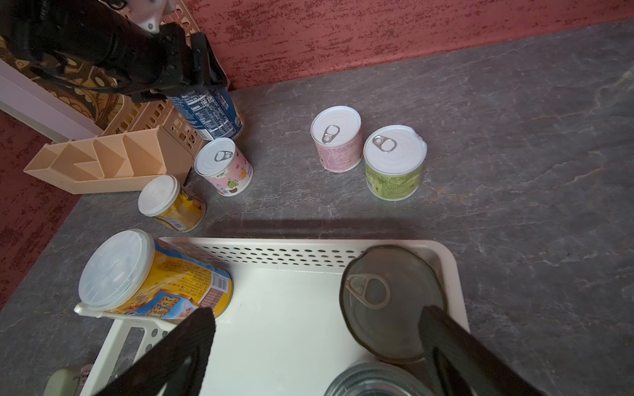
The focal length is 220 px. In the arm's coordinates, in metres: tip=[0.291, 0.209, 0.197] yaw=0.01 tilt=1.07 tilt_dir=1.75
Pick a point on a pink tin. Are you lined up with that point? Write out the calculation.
Pink tin: pixel (335, 127)
Going straight down, the gripper lands at: (345, 333)
Offset right in the image ≈ -0.005 m
Offset up in the image ≈ 0.248 m
Image right, in the arm's axes = (cos(yaw), sin(yaw)) = (cos(0.01), sin(0.01)) = (1.000, 0.010)
Image up, in the arm's axes = (-sin(yaw), cos(yaw)) = (-0.010, 1.000)
Move = offset right · image right + offset up · image up = -0.005 · (1.000, 0.010) + 0.248 · (-0.010, 1.000) = (-0.007, 0.248) m
Target = tip + move = (0.291, 0.209) + (-0.007, 0.248) = (0.284, 0.457) m
Distance to move = √((-0.007)² + 0.248²) = 0.248 m
Lined up (within 0.02 m)? 0.248 ≥ 0.02, so no
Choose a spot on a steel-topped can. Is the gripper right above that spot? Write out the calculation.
Steel-topped can: pixel (395, 149)
Going straight down, the gripper lands at: (345, 333)
Offset right in the image ≈ 0.069 m
Offset up in the image ≈ 0.191 m
Image right, in the arm's axes = (cos(yaw), sin(yaw)) = (cos(0.01), sin(0.01)) = (1.000, 0.010)
Image up, in the arm's axes = (-sin(yaw), cos(yaw)) = (-0.010, 1.000)
Move = offset right · image right + offset up · image up = 0.069 · (1.000, 0.010) + 0.191 · (-0.010, 1.000) = (0.067, 0.192) m
Target = tip + move = (0.291, 0.209) + (0.067, 0.192) = (0.358, 0.401) m
Distance to move = √(0.067² + 0.192²) = 0.203 m
Lined up (within 0.02 m)? 0.203 ≥ 0.02, so no
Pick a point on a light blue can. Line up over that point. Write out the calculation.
Light blue can: pixel (208, 109)
Going straight down, the gripper lands at: (345, 333)
Offset right in the image ≈ -0.196 m
Offset up in the image ≈ 0.287 m
Image right, in the arm's axes = (cos(yaw), sin(yaw)) = (cos(0.01), sin(0.01)) = (1.000, 0.010)
Image up, in the arm's axes = (-sin(yaw), cos(yaw)) = (-0.010, 1.000)
Move = offset right · image right + offset up · image up = -0.196 · (1.000, 0.010) + 0.287 · (-0.010, 1.000) = (-0.199, 0.285) m
Target = tip + move = (0.291, 0.209) + (-0.199, 0.285) = (0.092, 0.494) m
Distance to move = √((-0.199)² + 0.285²) = 0.348 m
Lined up to begin with (within 0.02 m)? 0.348 ≥ 0.02, so no
